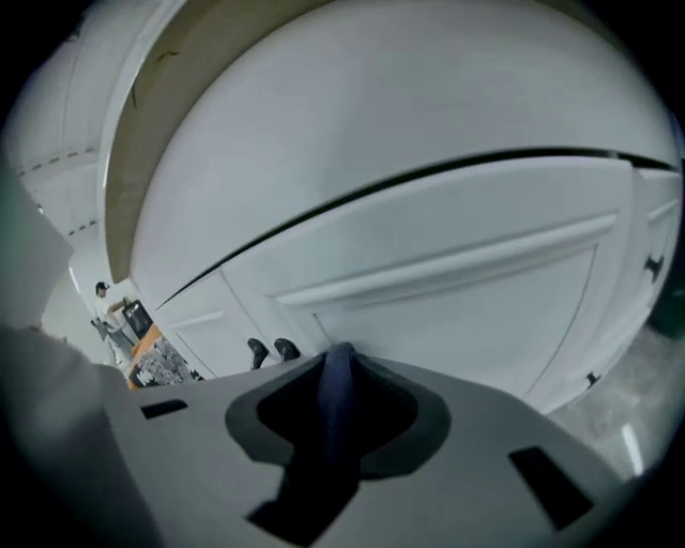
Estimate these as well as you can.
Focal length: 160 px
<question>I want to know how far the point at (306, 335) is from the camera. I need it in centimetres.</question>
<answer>9.8 centimetres</answer>
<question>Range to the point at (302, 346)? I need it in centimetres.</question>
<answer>10.4 centimetres</answer>
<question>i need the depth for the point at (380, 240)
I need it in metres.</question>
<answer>0.062 metres</answer>
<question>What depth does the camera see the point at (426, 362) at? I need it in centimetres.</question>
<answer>9.0 centimetres</answer>
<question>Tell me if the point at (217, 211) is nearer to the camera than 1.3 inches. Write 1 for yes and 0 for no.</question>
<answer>0</answer>
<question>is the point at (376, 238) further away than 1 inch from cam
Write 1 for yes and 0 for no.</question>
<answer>1</answer>
